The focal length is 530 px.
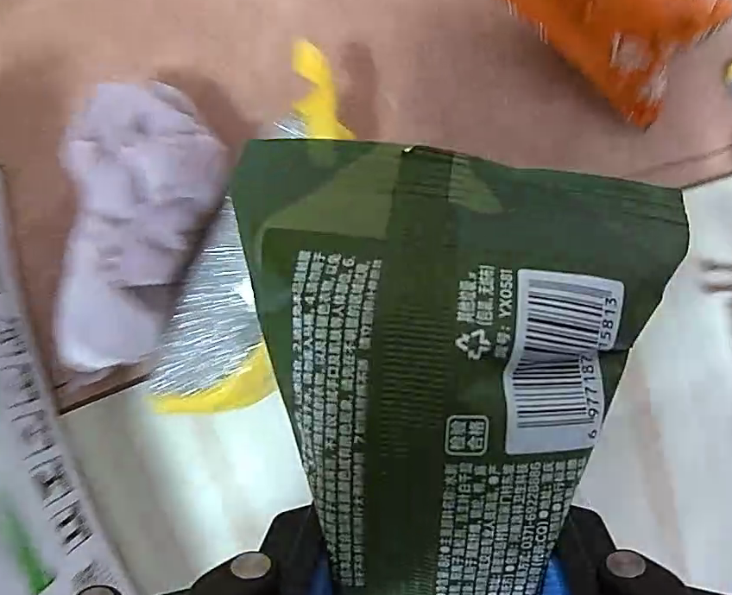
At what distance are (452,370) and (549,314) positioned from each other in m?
0.017

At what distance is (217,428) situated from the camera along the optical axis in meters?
0.211

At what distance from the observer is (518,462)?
8.0 centimetres

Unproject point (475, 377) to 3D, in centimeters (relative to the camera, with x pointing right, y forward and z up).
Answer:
(1.7, 7.9, -1.2)

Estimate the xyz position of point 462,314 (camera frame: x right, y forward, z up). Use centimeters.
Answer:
(1.4, 7.9, -0.3)

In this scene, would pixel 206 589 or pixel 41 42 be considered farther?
pixel 41 42

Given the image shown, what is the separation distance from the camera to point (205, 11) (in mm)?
213

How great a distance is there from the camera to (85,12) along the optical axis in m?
0.220

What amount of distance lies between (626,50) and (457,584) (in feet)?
0.684

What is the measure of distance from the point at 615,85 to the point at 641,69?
0.017 metres

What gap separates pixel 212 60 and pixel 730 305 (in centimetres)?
25.2

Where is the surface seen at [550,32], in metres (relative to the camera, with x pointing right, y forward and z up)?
(0.072, 0.187, 0.109)

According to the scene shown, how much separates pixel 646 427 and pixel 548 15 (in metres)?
0.178

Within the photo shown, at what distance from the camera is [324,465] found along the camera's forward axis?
8.4cm

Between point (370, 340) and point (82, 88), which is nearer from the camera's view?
point (370, 340)

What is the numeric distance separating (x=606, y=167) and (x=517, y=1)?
0.258ft

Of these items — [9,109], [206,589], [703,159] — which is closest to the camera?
[206,589]

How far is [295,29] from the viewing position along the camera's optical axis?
0.209 meters

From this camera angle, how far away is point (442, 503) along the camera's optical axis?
8.3cm

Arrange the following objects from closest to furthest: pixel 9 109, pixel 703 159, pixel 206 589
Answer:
pixel 206 589 < pixel 703 159 < pixel 9 109

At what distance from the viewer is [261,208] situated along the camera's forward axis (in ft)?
0.282

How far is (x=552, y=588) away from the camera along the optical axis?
0.257 ft

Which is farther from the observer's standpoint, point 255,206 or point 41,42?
point 41,42
